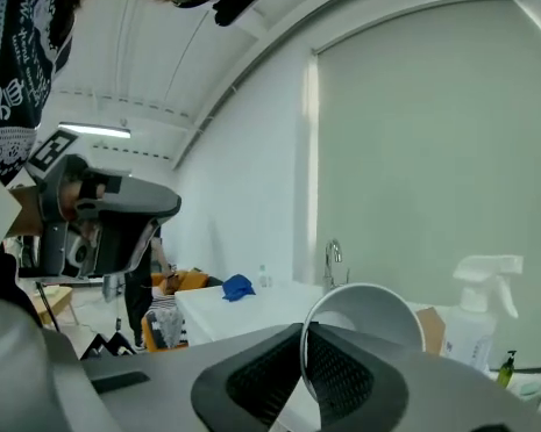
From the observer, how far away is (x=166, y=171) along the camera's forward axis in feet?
13.160

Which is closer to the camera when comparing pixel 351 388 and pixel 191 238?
pixel 351 388

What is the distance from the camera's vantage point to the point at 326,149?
98.9 centimetres

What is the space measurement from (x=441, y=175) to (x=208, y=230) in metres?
1.929

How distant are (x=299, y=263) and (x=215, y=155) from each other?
163.8cm

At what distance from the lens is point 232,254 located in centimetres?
138.7

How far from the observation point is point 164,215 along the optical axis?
0.185 metres

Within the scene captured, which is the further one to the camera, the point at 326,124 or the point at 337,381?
the point at 326,124

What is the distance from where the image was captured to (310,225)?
0.975m

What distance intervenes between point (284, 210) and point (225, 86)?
1869 mm

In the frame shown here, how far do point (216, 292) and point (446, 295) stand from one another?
1.033 metres

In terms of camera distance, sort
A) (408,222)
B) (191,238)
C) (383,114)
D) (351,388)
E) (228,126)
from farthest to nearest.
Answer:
(191,238) > (228,126) > (383,114) > (408,222) > (351,388)

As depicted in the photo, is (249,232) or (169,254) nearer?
(249,232)

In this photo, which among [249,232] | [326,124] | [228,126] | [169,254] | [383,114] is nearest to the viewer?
[383,114]

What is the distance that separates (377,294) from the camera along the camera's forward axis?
0.321 ft

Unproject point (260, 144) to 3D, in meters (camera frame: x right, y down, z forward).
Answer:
(-0.086, -0.522, 1.256)

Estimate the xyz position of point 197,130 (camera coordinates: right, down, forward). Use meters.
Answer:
(-1.200, -1.371, 2.685)

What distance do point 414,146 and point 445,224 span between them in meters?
0.376

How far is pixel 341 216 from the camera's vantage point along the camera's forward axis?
85.6 cm

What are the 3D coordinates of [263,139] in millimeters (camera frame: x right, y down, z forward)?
(-61, -547, 1229)

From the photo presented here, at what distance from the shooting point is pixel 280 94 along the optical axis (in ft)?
3.834

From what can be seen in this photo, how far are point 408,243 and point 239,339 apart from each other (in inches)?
30.64

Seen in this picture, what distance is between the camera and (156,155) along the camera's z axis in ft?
12.495
